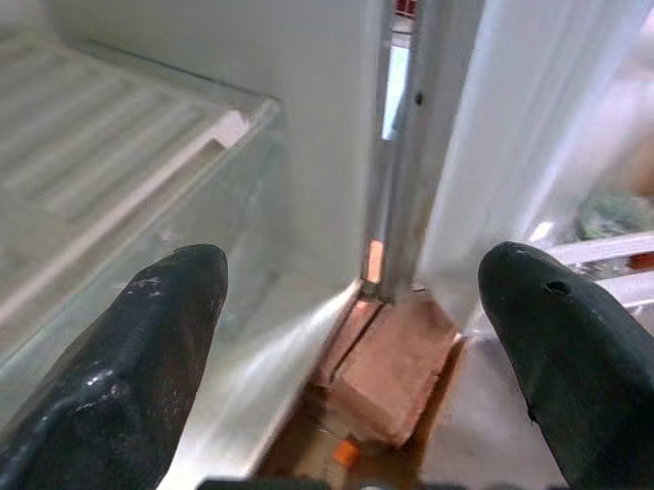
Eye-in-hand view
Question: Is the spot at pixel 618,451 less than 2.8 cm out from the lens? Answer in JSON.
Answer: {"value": false}

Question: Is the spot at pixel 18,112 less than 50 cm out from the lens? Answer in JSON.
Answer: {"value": true}

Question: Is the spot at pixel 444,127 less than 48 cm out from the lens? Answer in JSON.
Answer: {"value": true}

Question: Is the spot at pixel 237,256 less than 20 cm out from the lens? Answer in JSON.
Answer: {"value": false}

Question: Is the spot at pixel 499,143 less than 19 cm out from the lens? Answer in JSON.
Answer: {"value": false}

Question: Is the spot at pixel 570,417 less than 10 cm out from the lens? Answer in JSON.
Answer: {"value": true}

